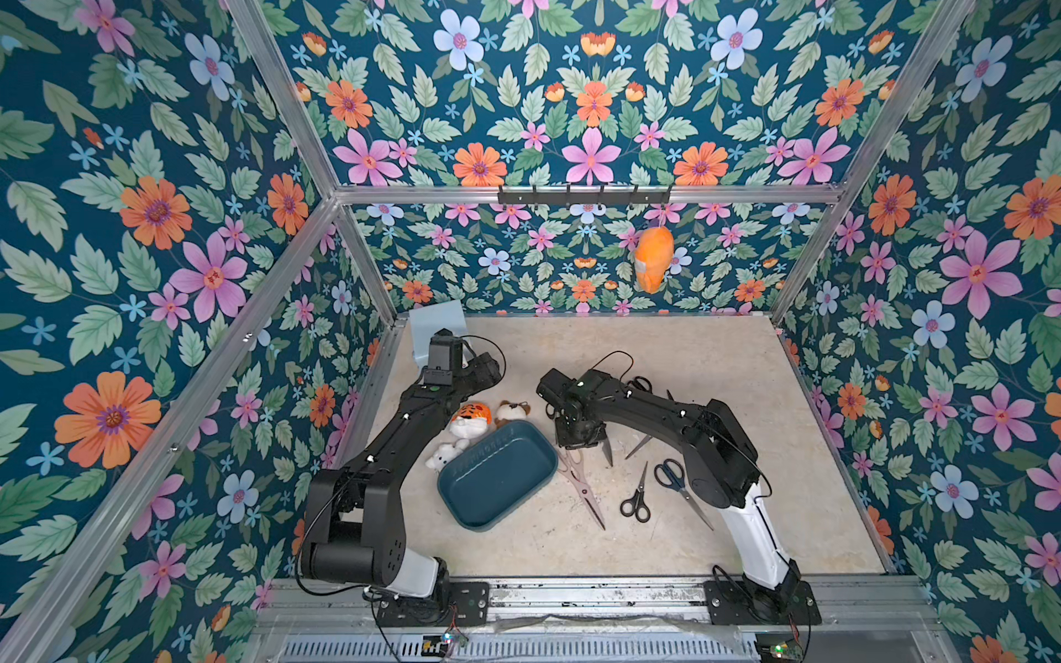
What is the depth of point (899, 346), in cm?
82.5
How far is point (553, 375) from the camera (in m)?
0.780
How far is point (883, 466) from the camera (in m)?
0.870
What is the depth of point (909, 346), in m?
0.800
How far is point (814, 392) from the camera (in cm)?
110.1
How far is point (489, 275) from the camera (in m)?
1.156
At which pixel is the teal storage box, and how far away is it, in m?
(487, 481), 0.908 m
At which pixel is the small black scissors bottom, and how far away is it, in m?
(637, 505), 0.866 m
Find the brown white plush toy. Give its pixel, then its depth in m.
(507, 411), 0.985 m
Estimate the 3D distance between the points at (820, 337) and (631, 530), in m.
0.711
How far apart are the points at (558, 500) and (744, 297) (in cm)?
81.7
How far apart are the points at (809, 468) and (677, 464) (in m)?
0.306
